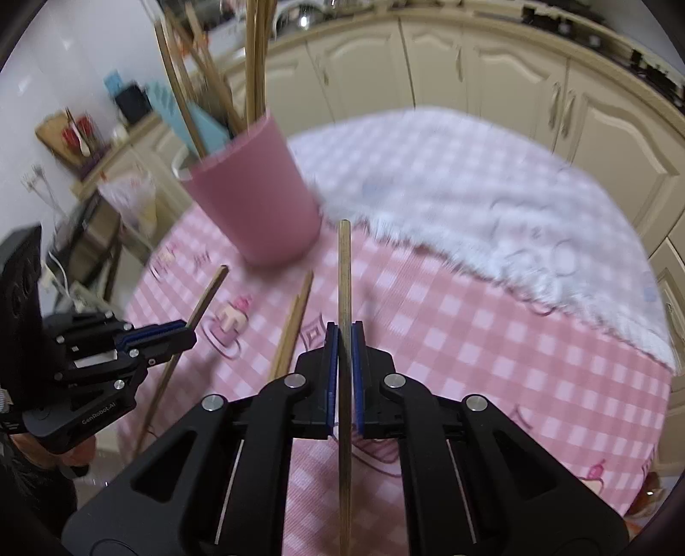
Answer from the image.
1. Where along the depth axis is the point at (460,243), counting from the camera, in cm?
17.8
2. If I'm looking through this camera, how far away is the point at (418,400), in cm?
6.9
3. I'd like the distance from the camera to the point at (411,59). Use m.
0.903
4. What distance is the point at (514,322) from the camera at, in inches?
5.5
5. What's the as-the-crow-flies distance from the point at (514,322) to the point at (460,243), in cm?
6.8
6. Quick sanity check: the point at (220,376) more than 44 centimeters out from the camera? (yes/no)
No.
